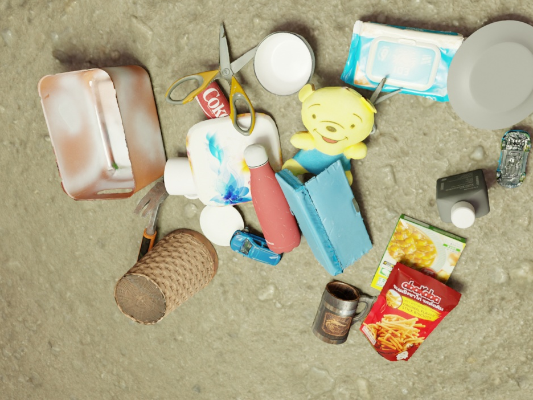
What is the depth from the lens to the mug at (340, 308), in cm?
111.2
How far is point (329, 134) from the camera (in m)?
0.92
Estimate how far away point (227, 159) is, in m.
1.05
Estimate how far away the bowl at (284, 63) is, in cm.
97.2
